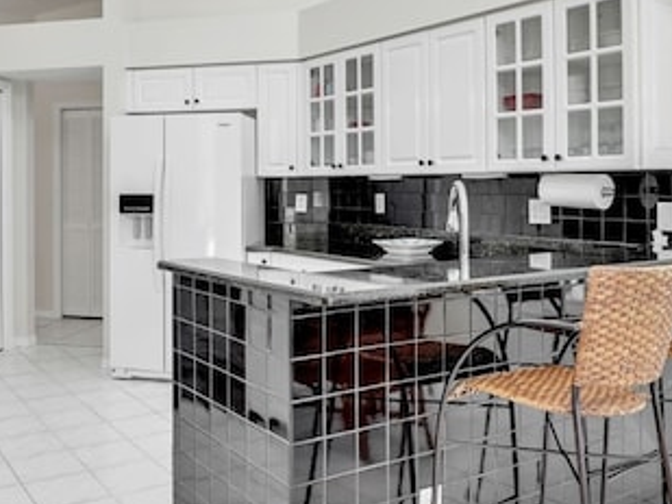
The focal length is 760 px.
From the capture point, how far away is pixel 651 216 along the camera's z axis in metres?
3.66

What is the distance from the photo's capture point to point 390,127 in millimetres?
4520

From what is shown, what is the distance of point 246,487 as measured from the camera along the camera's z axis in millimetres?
2275

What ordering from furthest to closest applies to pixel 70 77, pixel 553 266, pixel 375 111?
pixel 70 77 > pixel 375 111 > pixel 553 266

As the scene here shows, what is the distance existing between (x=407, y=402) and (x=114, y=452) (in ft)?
6.48

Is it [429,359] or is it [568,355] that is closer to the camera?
[429,359]

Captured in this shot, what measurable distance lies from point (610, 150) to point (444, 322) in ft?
4.88

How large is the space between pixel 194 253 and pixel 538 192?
2.21 metres

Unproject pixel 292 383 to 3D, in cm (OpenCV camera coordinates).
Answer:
(-12, 35, 208)

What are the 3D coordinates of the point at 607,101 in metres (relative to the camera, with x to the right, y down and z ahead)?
(1.14, -0.66, 3.47)

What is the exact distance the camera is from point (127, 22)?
16.8 feet

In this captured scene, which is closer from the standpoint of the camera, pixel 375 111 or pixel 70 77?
pixel 375 111

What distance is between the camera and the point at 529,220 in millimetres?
4179

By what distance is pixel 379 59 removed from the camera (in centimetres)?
454

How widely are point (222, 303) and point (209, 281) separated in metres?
0.09

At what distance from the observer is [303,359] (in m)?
2.09

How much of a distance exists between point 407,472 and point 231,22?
360 cm

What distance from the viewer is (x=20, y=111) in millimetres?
5684

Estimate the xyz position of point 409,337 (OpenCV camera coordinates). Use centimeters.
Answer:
(20, 25, 233)

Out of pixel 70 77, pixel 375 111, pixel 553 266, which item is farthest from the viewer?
pixel 70 77

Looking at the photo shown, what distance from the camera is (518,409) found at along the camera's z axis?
9.03ft

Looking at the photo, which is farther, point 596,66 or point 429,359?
point 596,66

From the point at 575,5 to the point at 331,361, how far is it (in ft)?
7.33
